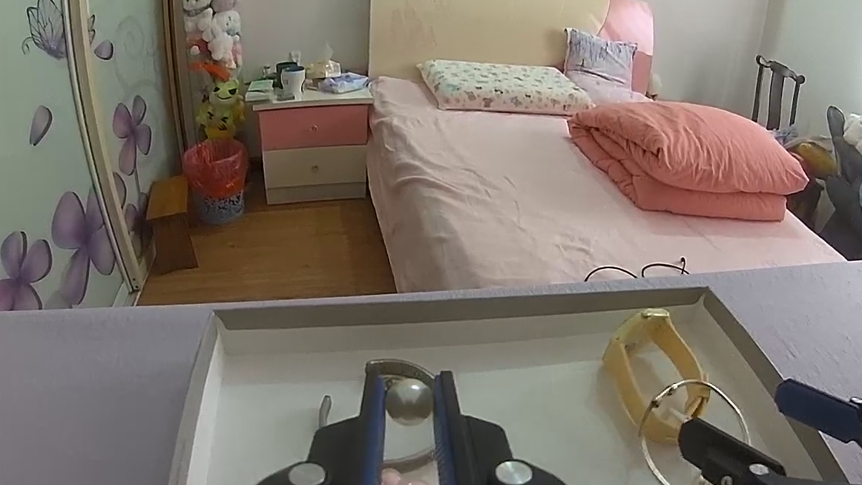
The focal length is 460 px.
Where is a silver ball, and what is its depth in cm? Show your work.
Location: (409, 399)
Opposite edges: (409, 378), (409, 425)
Apparent span = 425 - 378 = 47 px
Physical span ≈ 1.3 cm
Distance from the camera = focal length * physical span / apparent span = 460 * 1.3 / 47 = 12.7 cm
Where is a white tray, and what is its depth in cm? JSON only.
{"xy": [532, 376], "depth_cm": 24.8}
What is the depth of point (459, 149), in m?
1.32
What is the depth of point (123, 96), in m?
1.23
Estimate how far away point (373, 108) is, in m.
1.69
